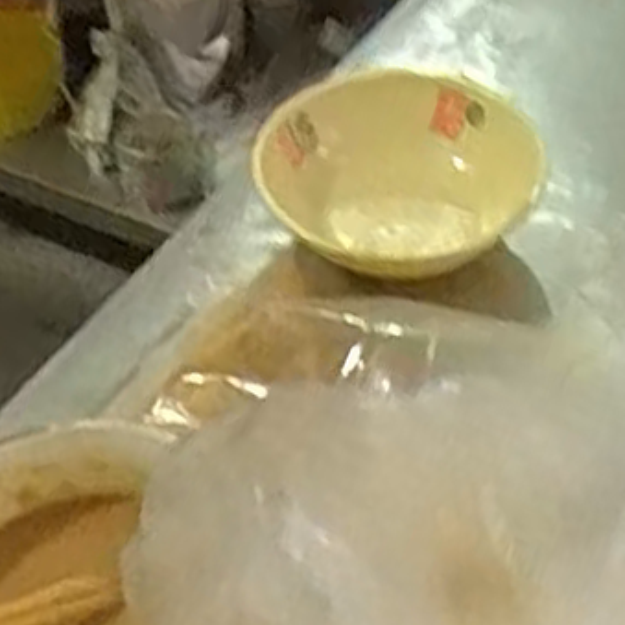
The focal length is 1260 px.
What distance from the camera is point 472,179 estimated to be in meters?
0.721

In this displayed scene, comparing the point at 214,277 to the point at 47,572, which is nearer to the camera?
the point at 47,572

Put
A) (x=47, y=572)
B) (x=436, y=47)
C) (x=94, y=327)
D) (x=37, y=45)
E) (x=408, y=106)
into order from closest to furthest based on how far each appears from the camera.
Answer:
(x=47, y=572) < (x=94, y=327) < (x=408, y=106) < (x=436, y=47) < (x=37, y=45)

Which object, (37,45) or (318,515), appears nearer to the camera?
(318,515)

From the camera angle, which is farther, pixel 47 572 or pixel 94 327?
pixel 94 327

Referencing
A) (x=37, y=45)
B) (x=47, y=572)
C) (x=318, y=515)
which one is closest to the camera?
(x=318, y=515)

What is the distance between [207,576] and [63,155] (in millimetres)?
1426

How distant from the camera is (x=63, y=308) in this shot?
1.831m

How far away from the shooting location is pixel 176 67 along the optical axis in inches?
68.43

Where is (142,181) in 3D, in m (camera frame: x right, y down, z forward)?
(-0.221, -0.171, 1.663)

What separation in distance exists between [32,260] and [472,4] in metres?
1.146

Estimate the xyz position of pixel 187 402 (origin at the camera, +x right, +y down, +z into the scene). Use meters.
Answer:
(-0.061, 0.044, 0.623)

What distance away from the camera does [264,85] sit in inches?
71.40

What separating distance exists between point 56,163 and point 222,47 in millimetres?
281

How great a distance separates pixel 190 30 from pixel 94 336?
1096 millimetres

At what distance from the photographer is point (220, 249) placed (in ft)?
2.368

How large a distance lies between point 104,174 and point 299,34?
13.44 inches

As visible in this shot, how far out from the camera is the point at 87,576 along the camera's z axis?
0.508m

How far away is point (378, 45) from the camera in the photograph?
0.864 meters

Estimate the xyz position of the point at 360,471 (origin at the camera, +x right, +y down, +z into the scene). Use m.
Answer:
(0.014, 0.044, 0.352)

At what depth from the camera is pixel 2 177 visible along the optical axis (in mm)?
1784

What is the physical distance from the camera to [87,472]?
0.545 m
